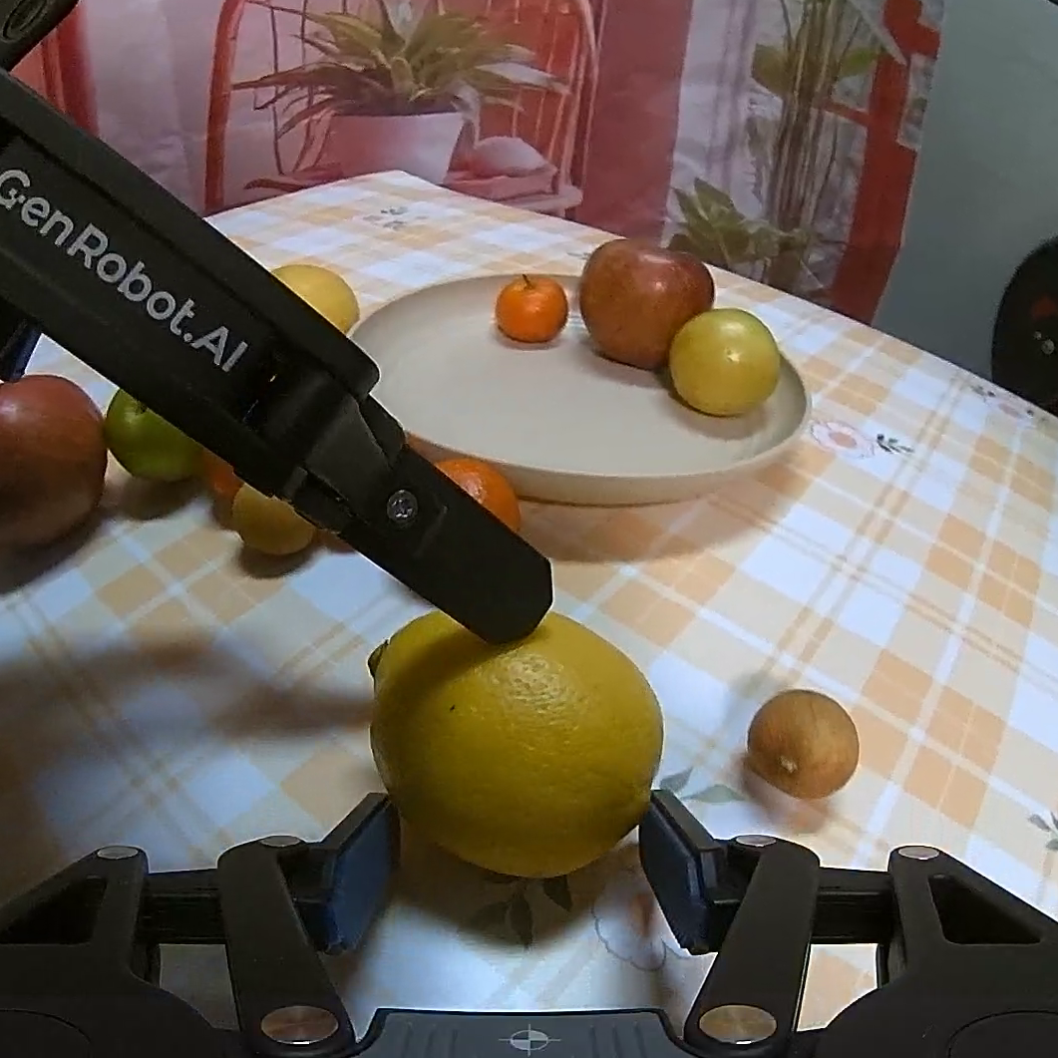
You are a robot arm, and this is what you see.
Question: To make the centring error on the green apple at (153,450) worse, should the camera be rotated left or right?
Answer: Right

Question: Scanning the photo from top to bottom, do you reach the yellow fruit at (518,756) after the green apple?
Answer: Yes

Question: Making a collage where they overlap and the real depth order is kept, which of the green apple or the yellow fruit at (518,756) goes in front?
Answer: The yellow fruit

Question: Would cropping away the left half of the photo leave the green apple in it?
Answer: No

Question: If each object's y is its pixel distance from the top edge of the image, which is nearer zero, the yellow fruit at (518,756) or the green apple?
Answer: The green apple

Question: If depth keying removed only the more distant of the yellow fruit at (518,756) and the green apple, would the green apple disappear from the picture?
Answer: Yes

